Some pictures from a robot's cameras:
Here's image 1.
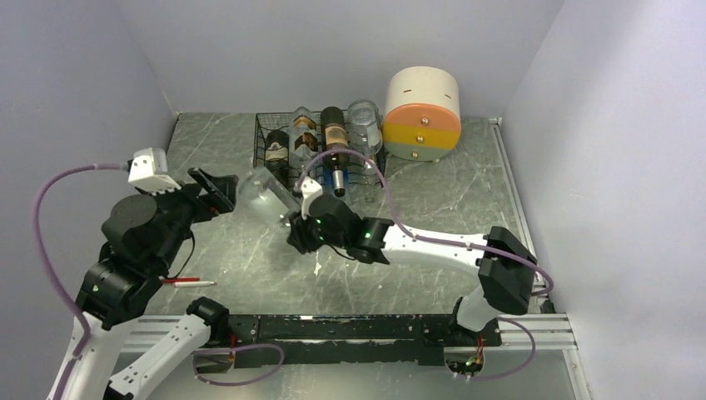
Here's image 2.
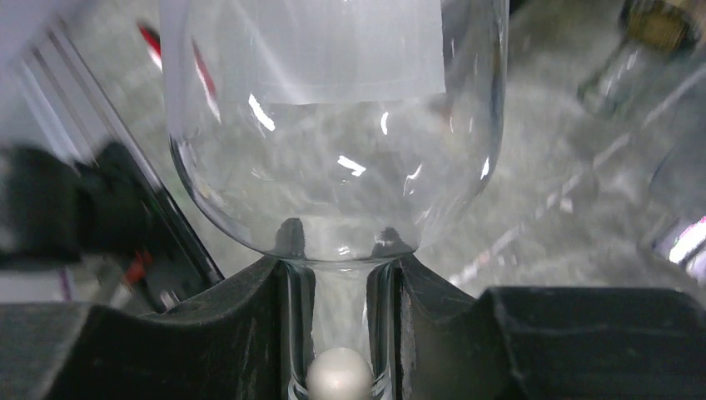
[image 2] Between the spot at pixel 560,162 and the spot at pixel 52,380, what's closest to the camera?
The spot at pixel 52,380.
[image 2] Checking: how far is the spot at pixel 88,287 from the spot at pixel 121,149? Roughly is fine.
15 centimetres.
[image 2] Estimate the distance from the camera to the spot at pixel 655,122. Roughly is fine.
25 centimetres.
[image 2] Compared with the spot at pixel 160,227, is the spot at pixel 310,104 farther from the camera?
No.
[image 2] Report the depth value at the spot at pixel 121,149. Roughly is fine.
38 centimetres.
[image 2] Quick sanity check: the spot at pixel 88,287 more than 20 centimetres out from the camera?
Yes.
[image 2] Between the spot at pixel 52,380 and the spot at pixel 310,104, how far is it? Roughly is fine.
10 centimetres.
